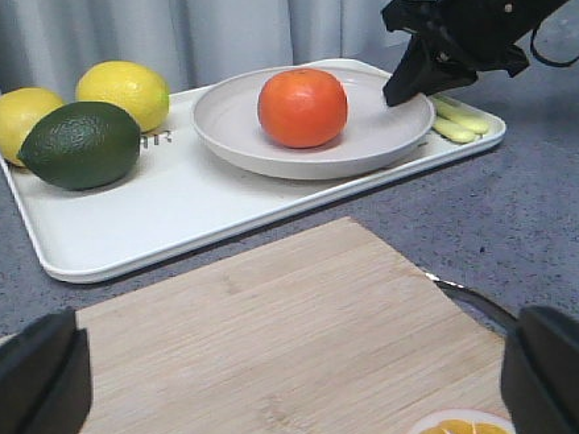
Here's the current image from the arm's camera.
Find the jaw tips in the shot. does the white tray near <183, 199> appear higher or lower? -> higher
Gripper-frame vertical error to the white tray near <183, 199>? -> 9 cm down
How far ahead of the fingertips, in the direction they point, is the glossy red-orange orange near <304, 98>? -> 38 cm
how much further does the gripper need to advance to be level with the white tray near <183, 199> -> 35 cm
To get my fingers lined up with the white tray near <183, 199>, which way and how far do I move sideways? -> 8 cm to the left
